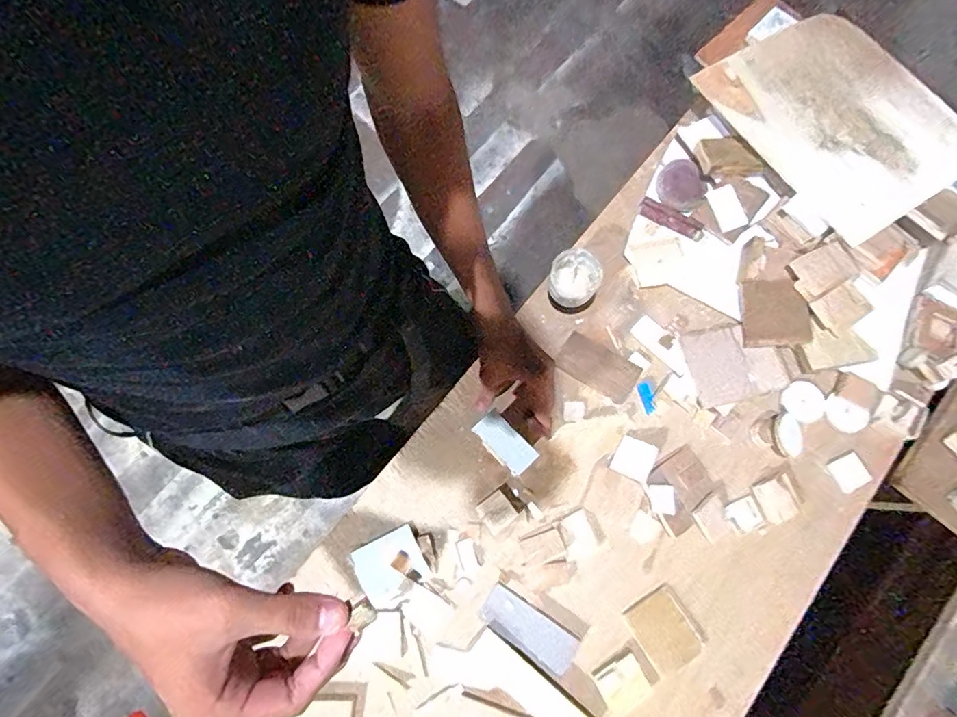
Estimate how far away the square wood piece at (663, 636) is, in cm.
59.7
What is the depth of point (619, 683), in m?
0.568
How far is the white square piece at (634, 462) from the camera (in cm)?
63.9
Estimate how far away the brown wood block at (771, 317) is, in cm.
68.5
